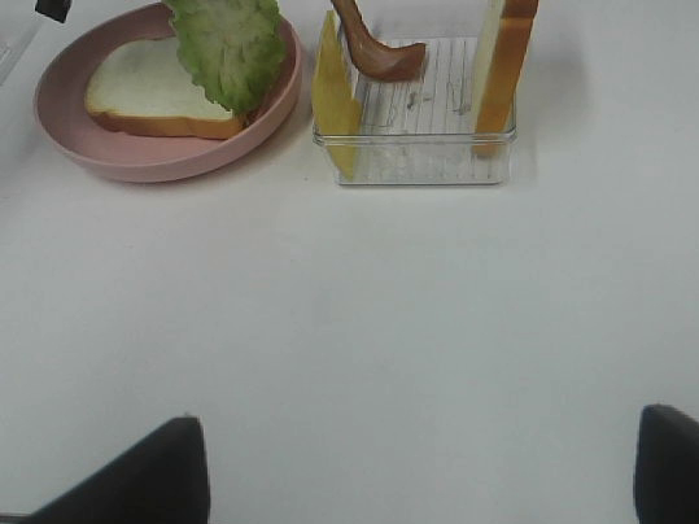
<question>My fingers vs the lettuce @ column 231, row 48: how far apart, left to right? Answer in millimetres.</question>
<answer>From here, 122 mm to the left.</answer>
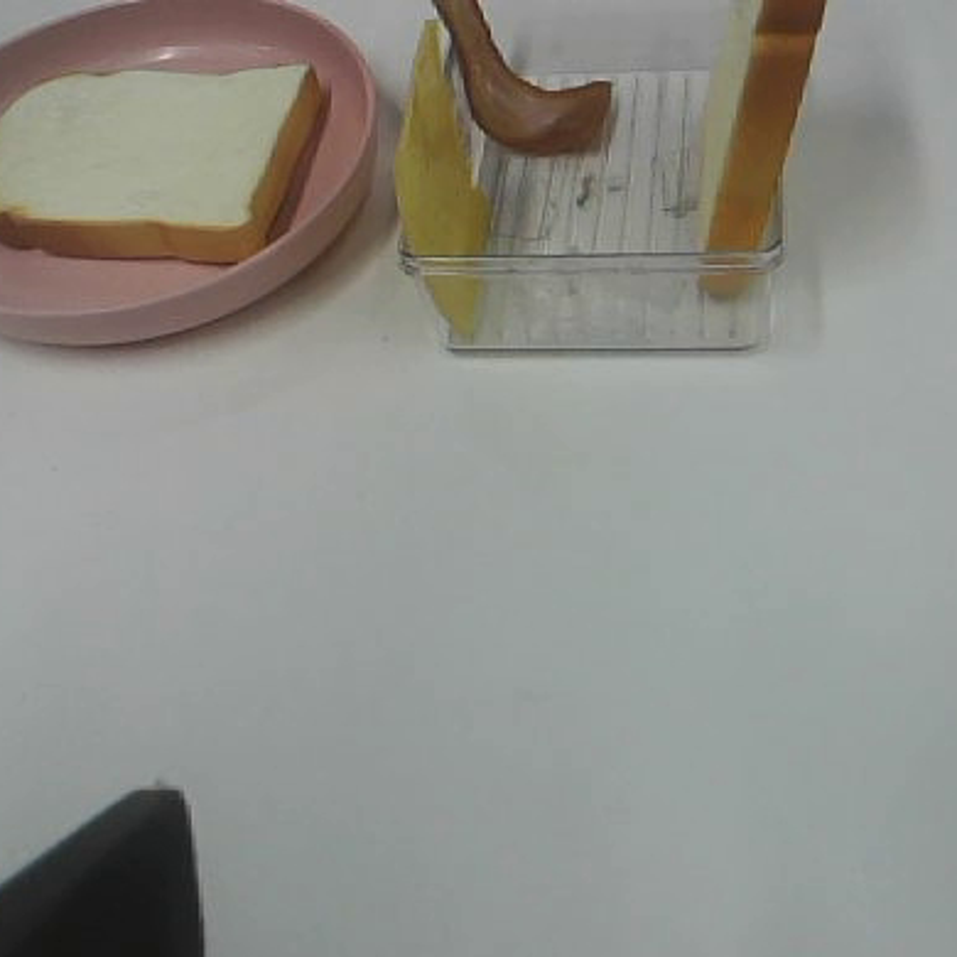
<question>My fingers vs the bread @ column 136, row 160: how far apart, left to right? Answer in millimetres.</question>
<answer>From here, 172 mm to the left.</answer>
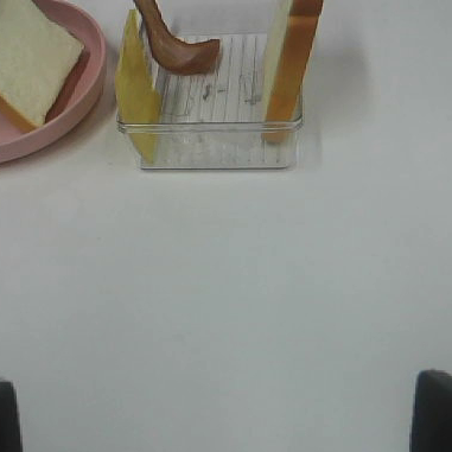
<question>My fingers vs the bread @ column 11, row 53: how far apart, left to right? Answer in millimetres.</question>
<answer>From here, 149 mm to the left.</answer>
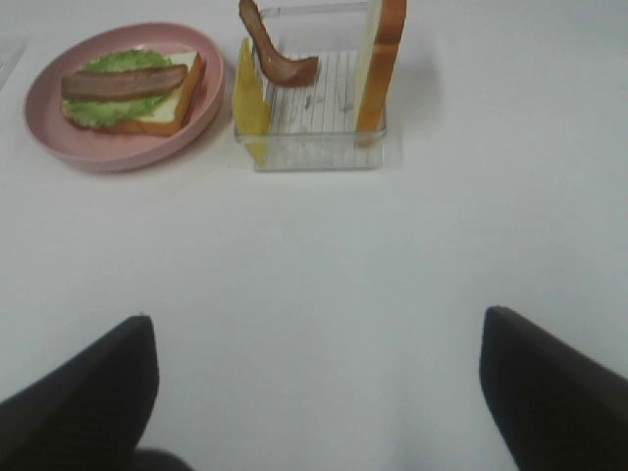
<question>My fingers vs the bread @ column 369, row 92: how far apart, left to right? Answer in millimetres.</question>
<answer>From here, 52 mm to the right.</answer>
